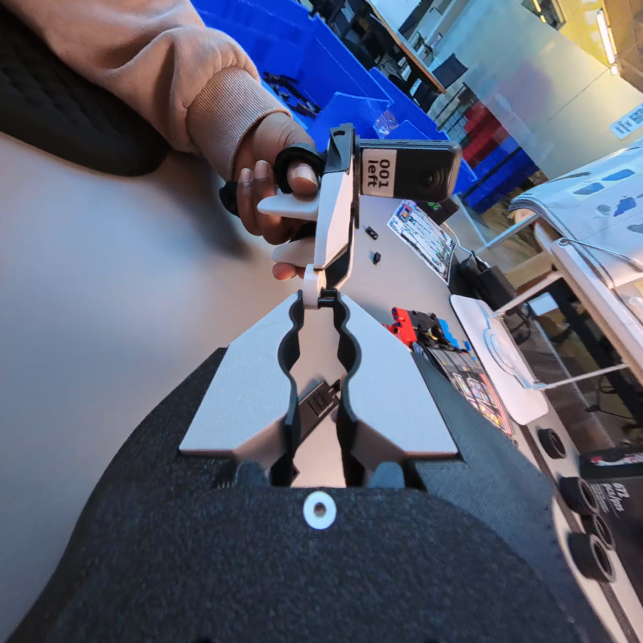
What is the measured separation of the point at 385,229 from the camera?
0.469 meters

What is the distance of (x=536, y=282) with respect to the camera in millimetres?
2208

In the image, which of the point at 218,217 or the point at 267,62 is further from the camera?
the point at 267,62

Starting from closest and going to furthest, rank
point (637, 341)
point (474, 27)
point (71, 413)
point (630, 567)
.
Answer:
point (71, 413) < point (637, 341) < point (630, 567) < point (474, 27)

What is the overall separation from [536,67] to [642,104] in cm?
142.3

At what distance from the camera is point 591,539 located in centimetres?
31.3

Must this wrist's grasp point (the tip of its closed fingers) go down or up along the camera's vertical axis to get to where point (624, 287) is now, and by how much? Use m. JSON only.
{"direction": "up", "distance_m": 0.027}

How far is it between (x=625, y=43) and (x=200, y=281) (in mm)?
5444

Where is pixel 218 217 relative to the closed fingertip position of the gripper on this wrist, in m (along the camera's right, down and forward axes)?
(-0.101, -0.088, 0.112)

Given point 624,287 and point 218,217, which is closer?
point 218,217

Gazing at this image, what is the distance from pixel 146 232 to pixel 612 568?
596 mm

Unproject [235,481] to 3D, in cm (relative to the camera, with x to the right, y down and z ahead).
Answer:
(-2.0, 3.6, 6.1)

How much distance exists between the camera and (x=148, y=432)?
0.220 ft

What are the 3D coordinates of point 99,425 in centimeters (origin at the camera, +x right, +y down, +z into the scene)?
(-11.8, 5.6, 14.4)

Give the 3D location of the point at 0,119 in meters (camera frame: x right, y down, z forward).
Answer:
(-0.219, -0.138, 0.184)

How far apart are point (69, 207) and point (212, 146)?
11.7cm

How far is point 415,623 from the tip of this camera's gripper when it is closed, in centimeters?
12.9

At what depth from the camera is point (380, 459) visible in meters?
0.069

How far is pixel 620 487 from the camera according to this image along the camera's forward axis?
385 millimetres

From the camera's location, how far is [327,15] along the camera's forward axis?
315.2 cm

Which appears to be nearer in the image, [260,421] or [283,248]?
[260,421]

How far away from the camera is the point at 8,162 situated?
0.594ft

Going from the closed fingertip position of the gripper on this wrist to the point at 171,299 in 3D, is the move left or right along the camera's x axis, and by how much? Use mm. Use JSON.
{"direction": "left", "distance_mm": 110}

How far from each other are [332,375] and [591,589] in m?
0.394

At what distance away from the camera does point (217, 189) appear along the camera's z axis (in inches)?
11.12

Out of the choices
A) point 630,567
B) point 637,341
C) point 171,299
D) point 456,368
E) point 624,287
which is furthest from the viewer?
point 630,567

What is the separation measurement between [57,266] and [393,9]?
4.729 meters
